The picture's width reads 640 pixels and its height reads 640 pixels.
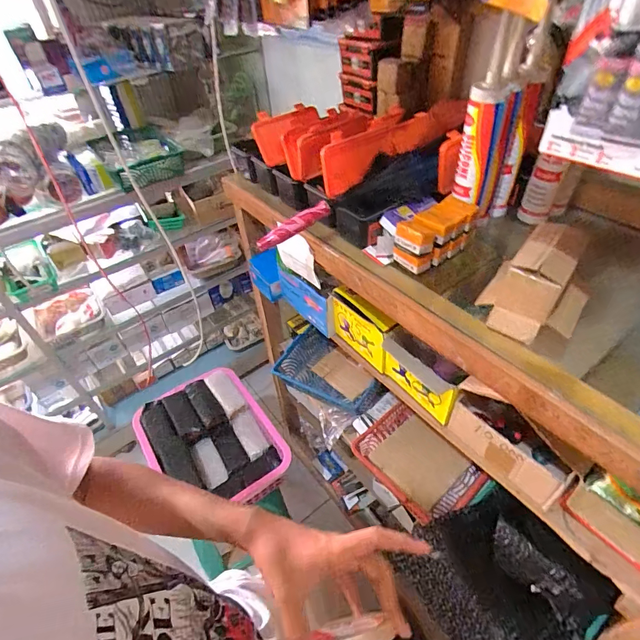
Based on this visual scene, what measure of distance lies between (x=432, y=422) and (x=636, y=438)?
0.37m

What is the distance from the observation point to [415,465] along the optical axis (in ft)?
2.64

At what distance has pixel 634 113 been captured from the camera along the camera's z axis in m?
0.27

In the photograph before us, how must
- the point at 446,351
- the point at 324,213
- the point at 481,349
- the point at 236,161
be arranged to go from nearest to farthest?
the point at 481,349
the point at 446,351
the point at 324,213
the point at 236,161

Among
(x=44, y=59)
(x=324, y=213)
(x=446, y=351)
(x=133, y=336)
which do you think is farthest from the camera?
(x=133, y=336)

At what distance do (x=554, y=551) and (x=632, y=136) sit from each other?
58.3 cm

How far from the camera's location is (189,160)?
1.22m

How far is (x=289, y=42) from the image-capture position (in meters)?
1.09

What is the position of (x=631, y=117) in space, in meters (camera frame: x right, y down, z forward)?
(0.219, -0.142, 0.269)

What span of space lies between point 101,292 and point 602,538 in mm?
1591

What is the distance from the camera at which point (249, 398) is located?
1147 mm

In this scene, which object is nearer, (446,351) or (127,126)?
(446,351)

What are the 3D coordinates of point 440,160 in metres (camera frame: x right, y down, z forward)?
(0.184, -0.244, 0.587)

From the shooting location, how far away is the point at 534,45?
526 millimetres

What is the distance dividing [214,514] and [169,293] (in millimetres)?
1184

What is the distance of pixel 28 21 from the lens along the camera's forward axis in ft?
3.53

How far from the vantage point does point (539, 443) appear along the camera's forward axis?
633 millimetres

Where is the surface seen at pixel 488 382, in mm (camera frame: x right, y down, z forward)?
(208, 78, 472)

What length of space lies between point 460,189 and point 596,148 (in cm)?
27.1

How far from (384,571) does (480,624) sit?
35.0 cm

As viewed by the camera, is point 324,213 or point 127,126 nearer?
point 324,213

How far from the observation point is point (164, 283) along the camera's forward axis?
4.682 ft

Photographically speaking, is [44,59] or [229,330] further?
[229,330]
